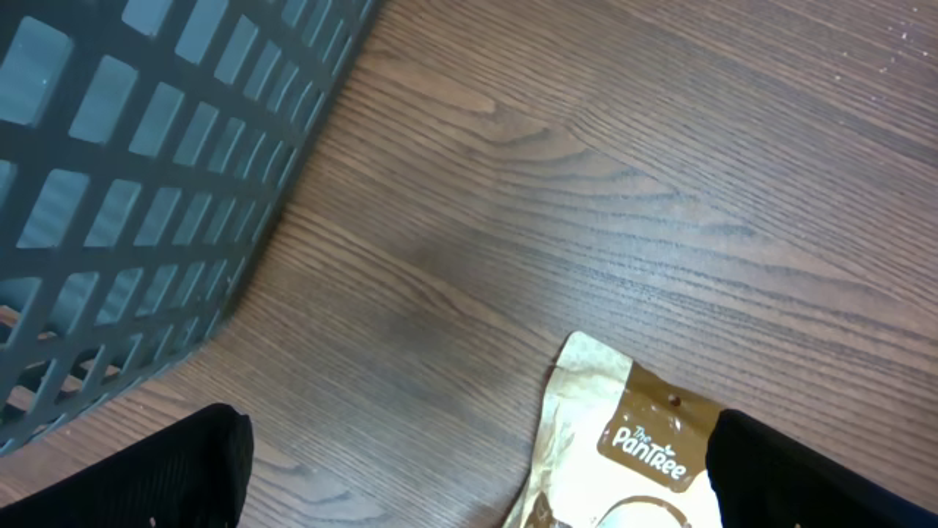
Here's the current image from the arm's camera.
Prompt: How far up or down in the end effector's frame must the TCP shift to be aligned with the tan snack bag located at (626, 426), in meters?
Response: 0.144 m down

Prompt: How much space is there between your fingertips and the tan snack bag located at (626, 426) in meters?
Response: About 0.228 m

